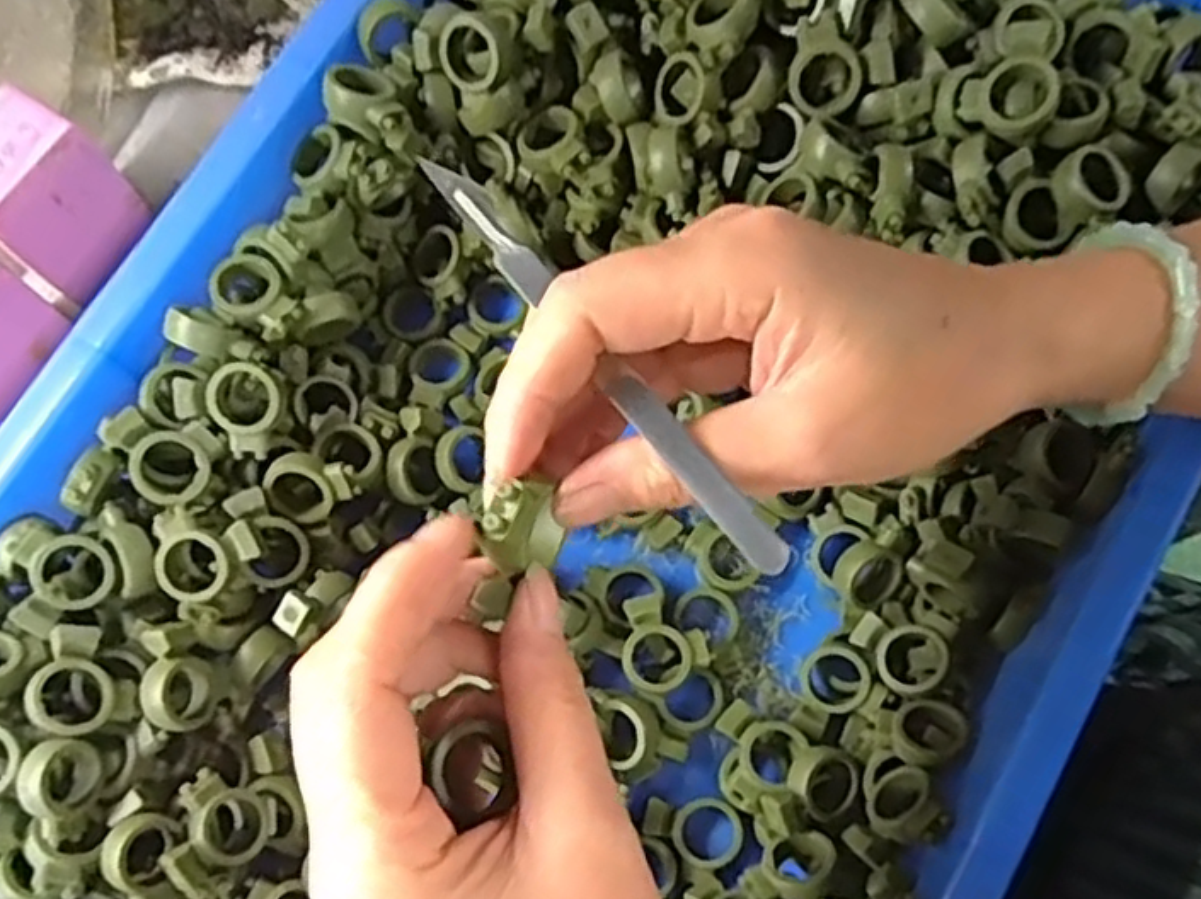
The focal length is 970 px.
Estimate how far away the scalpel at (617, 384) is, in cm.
23.7
